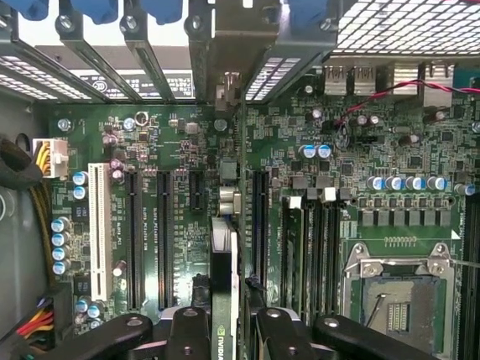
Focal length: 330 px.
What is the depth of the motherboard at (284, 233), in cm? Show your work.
Actual size ~ 27.1 cm
Opposite edges: (53, 244), (465, 225)
Size in pixels = sqrt((465 - 53)**2 + (244 - 225)**2) = 412 px
Distance = focal length * actual size / size in pixels = 330 * 27.1 / 412 = 21.7 cm
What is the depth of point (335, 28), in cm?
10.3
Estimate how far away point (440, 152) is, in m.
0.22
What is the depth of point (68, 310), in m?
0.21
